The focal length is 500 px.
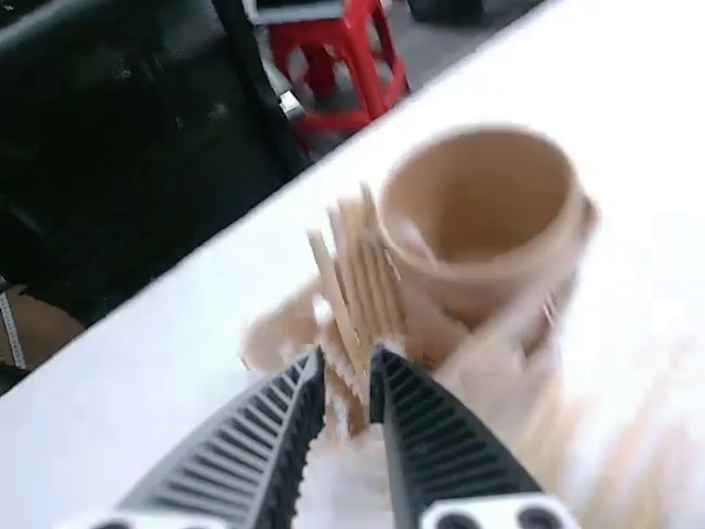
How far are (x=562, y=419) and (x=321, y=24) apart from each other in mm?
887

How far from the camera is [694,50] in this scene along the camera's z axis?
402 mm

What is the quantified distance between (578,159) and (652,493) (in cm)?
23.1

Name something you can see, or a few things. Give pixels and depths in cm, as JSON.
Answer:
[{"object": "stacked paper cups", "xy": [484, 209], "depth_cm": 23.0}]

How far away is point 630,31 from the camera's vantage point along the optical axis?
0.426m

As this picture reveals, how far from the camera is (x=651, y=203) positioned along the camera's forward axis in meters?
0.349

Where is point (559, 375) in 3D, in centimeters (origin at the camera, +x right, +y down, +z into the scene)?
(13.1, 7.0, 30.3)

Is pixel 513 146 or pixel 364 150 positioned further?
pixel 364 150

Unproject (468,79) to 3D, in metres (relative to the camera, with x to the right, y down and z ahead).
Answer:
(0.112, -0.158, 0.443)

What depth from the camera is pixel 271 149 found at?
676mm

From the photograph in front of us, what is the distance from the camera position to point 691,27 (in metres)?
0.414

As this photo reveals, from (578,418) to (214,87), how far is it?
480 millimetres

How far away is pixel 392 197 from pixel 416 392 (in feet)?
0.358

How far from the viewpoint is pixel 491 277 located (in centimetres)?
17.1

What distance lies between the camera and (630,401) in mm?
286

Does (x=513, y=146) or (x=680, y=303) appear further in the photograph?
(x=680, y=303)

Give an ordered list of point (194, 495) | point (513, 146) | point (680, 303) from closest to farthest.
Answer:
point (194, 495) → point (513, 146) → point (680, 303)

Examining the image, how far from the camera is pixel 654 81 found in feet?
1.302
